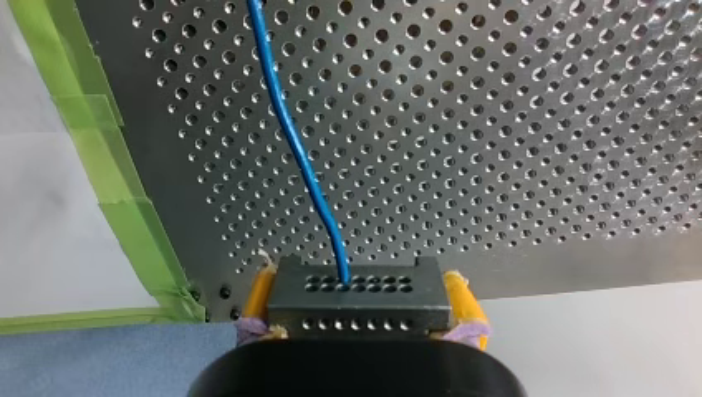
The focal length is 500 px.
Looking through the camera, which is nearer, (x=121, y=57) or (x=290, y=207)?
(x=121, y=57)

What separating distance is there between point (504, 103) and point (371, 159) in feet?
0.334

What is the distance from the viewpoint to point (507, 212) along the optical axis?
0.404 m

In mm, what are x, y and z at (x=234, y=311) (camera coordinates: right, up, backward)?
(-116, -97, -487)

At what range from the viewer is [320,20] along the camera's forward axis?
31.2cm

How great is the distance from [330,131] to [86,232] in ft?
0.761

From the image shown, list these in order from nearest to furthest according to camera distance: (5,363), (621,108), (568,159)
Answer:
(621,108) < (568,159) < (5,363)

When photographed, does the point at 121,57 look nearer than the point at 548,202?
Yes

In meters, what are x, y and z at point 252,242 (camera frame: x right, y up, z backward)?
(-0.086, -0.026, -0.427)

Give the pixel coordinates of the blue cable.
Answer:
[298,156]

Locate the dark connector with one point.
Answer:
(356,303)

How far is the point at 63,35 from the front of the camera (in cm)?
32.0

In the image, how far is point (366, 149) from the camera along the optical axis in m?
0.373

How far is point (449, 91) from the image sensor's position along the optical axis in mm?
341

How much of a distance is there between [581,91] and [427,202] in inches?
5.33

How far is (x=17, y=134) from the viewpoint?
1.212ft

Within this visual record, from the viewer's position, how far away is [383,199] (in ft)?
1.303

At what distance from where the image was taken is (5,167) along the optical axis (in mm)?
388

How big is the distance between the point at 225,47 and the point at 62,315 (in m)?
0.346
